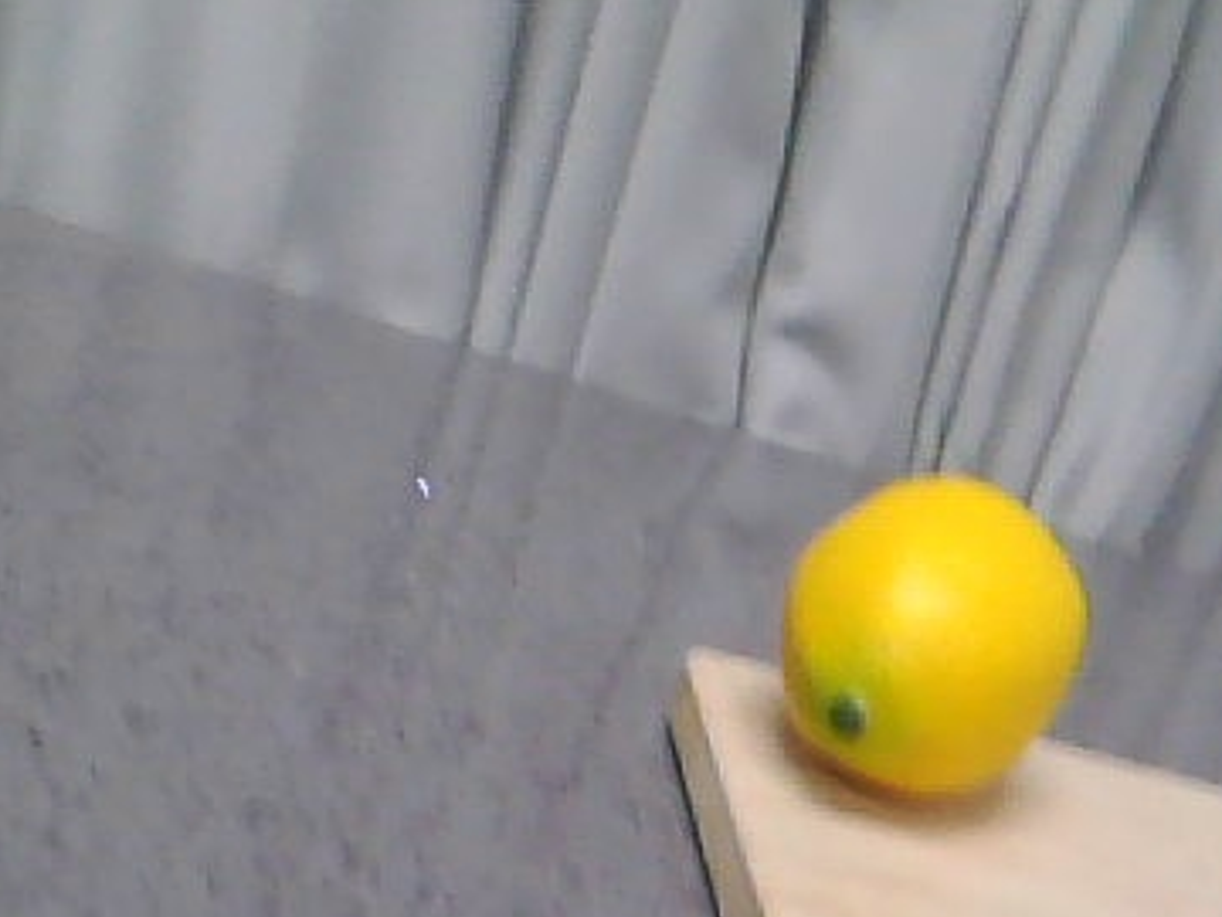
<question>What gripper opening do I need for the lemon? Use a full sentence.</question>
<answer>The estimated width of the lemon is 7.3 centimetres.</answer>
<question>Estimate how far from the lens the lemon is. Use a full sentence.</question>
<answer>The lemon appears at a camera distance of 34.8 centimetres.</answer>
